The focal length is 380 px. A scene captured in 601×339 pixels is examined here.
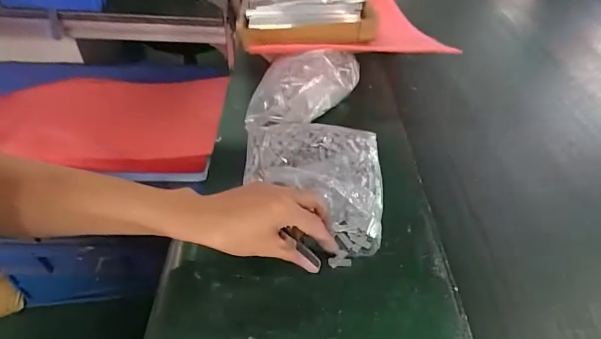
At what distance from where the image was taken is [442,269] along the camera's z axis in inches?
16.07

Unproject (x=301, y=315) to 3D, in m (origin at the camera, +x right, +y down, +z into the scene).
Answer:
(0.001, 0.143, 0.367)

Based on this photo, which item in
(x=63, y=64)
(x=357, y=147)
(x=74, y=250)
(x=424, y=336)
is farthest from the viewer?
(x=63, y=64)

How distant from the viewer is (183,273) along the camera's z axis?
0.398 m

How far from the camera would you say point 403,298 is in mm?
376

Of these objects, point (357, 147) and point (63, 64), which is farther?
point (63, 64)

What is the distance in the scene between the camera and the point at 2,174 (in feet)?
1.159

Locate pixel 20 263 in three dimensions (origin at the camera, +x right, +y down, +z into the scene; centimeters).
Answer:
(-62.6, 21.2, 88.6)

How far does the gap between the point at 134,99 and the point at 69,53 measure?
163 millimetres

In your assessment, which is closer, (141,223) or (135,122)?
(141,223)

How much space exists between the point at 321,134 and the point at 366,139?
64mm

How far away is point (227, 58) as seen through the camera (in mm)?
939

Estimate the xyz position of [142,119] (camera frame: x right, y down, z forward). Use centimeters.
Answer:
(-38.6, -12.2, 96.9)

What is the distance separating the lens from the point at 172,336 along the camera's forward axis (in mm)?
349

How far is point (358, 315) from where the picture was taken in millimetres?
365

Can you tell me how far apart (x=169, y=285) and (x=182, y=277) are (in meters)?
0.014

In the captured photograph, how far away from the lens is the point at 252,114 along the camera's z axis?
1.892 feet

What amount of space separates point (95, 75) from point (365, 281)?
0.871 meters

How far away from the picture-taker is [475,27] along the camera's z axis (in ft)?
5.306

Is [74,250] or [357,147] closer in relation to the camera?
[357,147]

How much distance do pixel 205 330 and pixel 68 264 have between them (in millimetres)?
685

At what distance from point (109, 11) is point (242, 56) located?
286 millimetres

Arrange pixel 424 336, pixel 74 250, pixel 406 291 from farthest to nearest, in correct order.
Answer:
1. pixel 74 250
2. pixel 406 291
3. pixel 424 336
